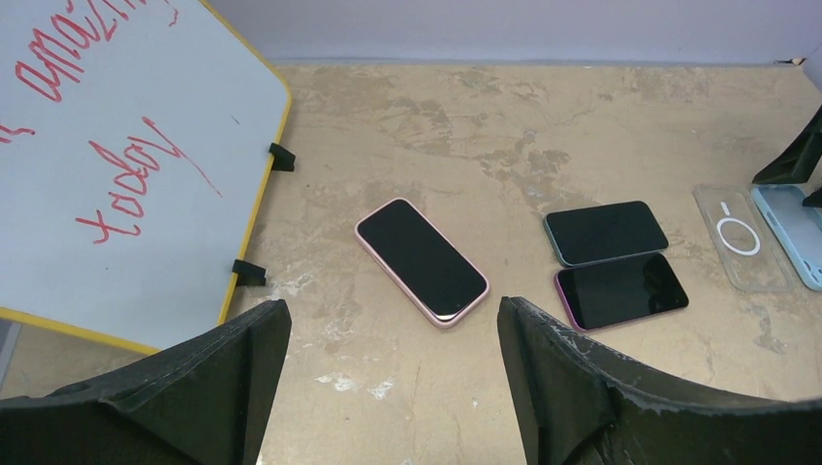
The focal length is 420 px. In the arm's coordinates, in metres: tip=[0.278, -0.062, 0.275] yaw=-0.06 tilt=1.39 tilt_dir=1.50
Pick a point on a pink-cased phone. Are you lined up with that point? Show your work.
Pink-cased phone: at (443, 324)
Where the gripper would land, going straight down: (377, 419)
Offset right in the image: about 0.060 m
Offset up in the image: about 0.087 m
Image right, in the arm's axes = (cos(yaw), sin(yaw)) = (cos(-0.06), sin(-0.06)) = (0.998, -0.060)
Image up, in the arm's axes = (-sin(yaw), cos(yaw)) = (0.060, 0.998)
Move = offset right * image right + offset up * image up = 0.060 * (0.998, -0.060) + 0.087 * (0.060, 0.998) = (0.065, 0.083) m
Target = tip + move = (0.278, -0.062) + (0.065, 0.083) = (0.343, 0.021) m
Length of the move = sqrt(0.065^2 + 0.083^2) = 0.105 m
Lined up (within 0.02 m)? 0.105 >= 0.02, so no
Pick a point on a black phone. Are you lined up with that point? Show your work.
Black phone: at (612, 232)
Where the gripper would land, going straight down: (377, 419)
Offset right in the image: about 0.266 m
Offset up in the image: about 0.208 m
Image right, in the arm's axes = (cos(yaw), sin(yaw)) = (cos(-0.06), sin(-0.06)) = (0.998, -0.060)
Image up, in the arm's axes = (-sin(yaw), cos(yaw)) = (0.060, 0.998)
Move = offset right * image right + offset up * image up = 0.266 * (0.998, -0.060) + 0.208 * (0.060, 0.998) = (0.278, 0.192) m
Target = tip + move = (0.278, -0.062) + (0.278, 0.192) = (0.556, 0.130) m
Length of the move = sqrt(0.278^2 + 0.192^2) = 0.338 m
Lined up (within 0.02 m)? 0.338 >= 0.02, so no
